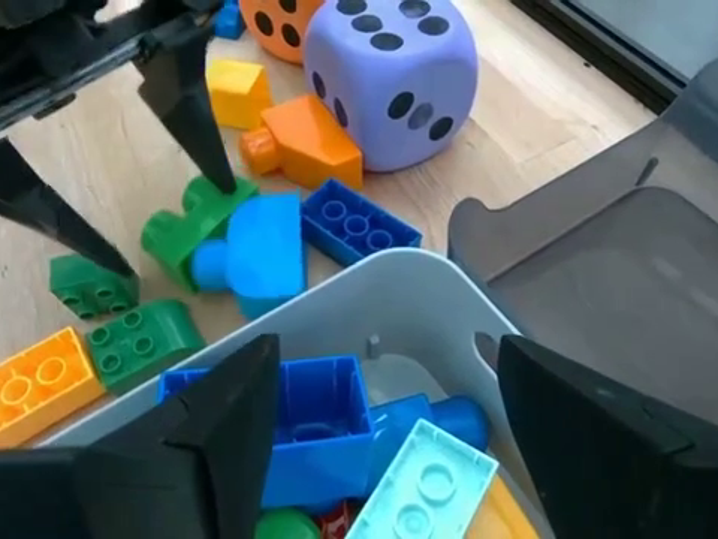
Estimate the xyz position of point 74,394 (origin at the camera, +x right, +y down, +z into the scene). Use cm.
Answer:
(-12.8, 5.6, 21.2)

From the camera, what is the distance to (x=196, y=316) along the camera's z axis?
25.0 centimetres

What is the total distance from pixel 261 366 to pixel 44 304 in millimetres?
226

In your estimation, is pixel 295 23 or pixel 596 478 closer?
pixel 596 478

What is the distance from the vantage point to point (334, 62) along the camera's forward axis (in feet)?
0.846

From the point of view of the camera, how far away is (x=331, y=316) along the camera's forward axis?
0.185 metres

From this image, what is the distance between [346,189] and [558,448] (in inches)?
7.92

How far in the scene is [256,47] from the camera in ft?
1.219

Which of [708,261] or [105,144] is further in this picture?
[105,144]

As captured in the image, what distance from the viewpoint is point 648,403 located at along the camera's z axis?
7.3cm

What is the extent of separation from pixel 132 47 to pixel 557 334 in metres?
0.240

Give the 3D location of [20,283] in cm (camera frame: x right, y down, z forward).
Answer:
(-18.8, 0.8, 26.1)

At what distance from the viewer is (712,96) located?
24.2 centimetres

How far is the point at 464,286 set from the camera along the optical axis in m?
0.170

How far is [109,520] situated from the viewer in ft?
0.136

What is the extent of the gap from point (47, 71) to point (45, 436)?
15.9 cm

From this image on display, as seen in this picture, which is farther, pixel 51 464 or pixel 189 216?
pixel 189 216

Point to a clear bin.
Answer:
(465,324)
